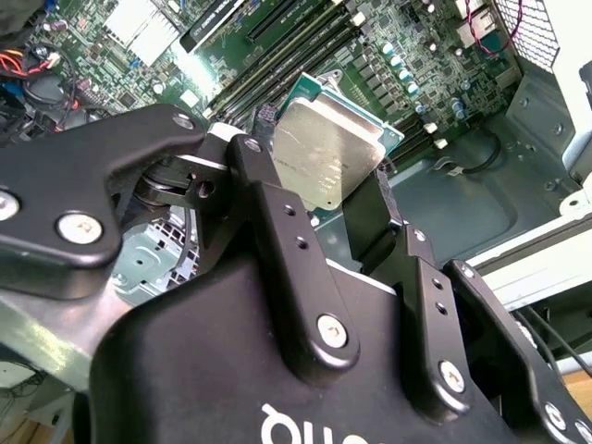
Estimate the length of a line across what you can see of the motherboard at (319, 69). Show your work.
Real span ~ 36.6 cm
Edges: (77, 69), (518, 69)
Apparent span = 518 - 77 = 441 px
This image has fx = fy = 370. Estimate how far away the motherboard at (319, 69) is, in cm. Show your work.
Distance from the camera = focal length * real span / apparent span = 370 * 36.6 / 441 = 30.7 cm
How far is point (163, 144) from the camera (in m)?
0.092
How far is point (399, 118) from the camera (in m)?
0.336
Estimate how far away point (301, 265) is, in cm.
7.7
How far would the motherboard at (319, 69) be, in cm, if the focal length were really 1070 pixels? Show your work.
Distance from the camera = focal length * real span / apparent span = 1070 * 36.6 / 441 = 88.8 cm
